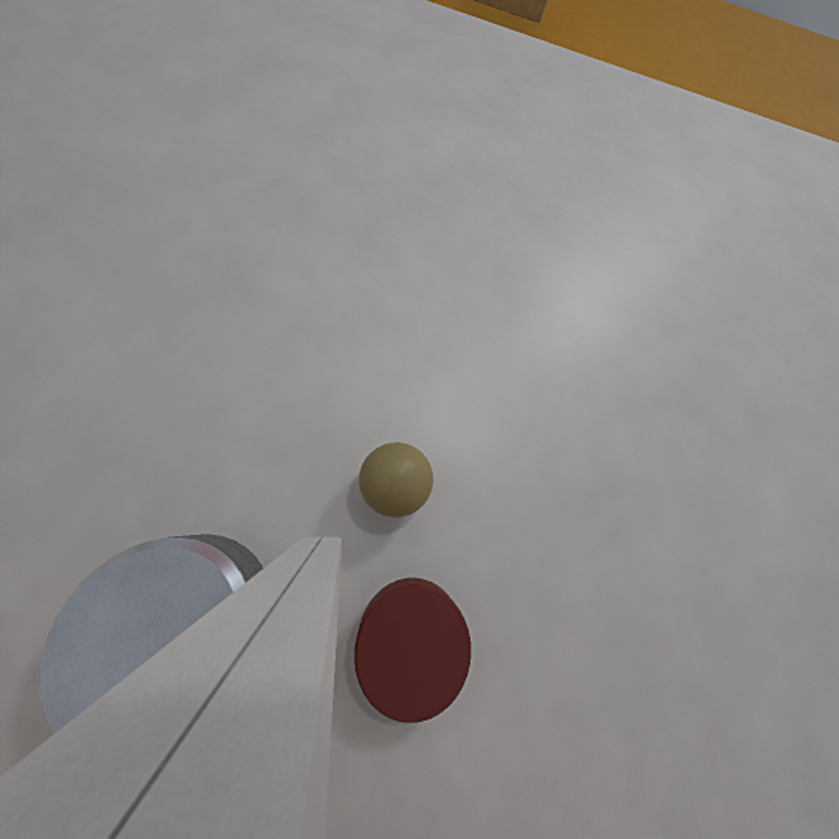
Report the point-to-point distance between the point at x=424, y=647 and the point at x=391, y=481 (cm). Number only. 8.5
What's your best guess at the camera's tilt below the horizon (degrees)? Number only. 72
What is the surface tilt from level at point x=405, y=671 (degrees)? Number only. 0
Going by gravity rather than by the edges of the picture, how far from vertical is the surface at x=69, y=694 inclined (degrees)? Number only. 90
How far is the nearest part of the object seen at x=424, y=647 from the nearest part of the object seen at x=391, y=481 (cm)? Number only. 3.4
